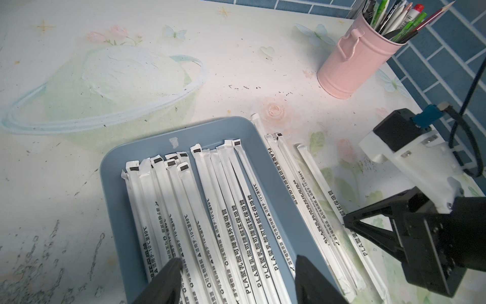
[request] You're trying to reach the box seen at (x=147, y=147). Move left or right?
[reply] left
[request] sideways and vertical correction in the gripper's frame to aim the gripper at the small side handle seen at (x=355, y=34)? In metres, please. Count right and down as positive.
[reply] [0.199, -0.139]
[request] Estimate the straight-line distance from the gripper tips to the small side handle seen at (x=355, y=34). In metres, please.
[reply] 0.373
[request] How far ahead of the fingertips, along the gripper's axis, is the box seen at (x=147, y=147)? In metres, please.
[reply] 0.126
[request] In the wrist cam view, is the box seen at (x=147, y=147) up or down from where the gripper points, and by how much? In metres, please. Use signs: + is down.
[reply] -0.011
